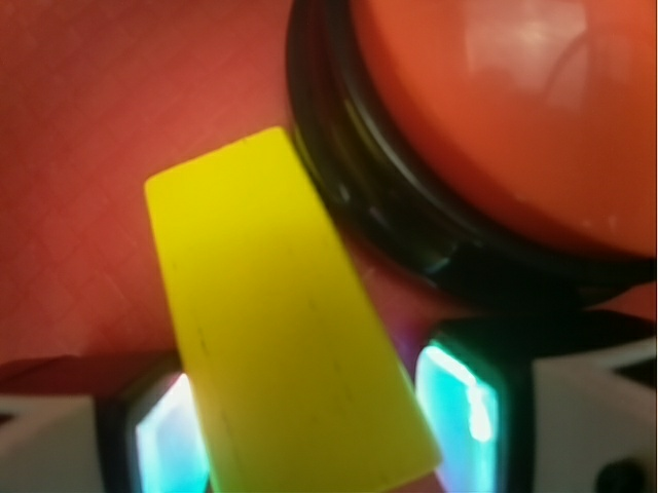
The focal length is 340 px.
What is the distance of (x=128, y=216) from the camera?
8.1 centimetres

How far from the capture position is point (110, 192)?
0.082 metres
